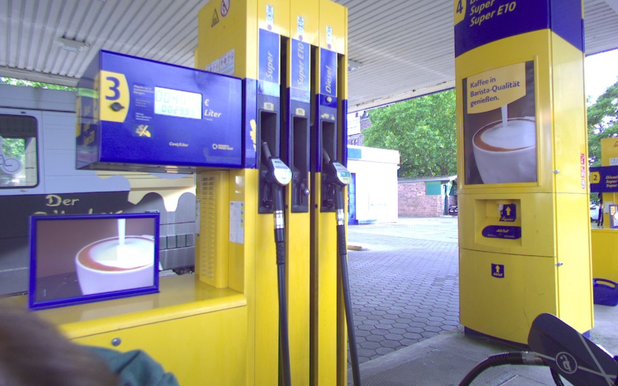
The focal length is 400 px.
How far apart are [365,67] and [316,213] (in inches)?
349

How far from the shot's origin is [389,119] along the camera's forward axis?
39.8 m

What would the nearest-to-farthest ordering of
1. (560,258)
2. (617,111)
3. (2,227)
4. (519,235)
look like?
(2,227), (560,258), (519,235), (617,111)

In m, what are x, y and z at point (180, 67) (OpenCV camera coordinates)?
(-0.41, -0.39, 1.28)

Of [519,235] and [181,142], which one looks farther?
[519,235]

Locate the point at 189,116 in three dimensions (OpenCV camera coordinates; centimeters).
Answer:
(-39, -24, 130)

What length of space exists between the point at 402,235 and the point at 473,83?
13643 mm

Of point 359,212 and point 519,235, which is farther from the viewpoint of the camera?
point 359,212

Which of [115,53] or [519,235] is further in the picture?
[519,235]

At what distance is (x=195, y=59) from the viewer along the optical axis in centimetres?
132

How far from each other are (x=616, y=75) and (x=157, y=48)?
2949 centimetres

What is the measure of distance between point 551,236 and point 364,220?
32.6ft

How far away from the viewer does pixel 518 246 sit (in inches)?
508

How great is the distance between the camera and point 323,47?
1.61 meters

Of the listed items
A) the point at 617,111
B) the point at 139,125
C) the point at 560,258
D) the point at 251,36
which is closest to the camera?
the point at 139,125

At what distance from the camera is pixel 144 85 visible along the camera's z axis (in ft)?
3.90

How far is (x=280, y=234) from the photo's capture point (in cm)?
1673

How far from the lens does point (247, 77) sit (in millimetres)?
1409

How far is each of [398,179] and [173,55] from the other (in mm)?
25058

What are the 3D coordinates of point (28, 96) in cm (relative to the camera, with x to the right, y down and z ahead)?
(-313, -104, 451)

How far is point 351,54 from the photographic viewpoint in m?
1.75

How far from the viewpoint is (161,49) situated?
115 cm

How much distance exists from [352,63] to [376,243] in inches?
455
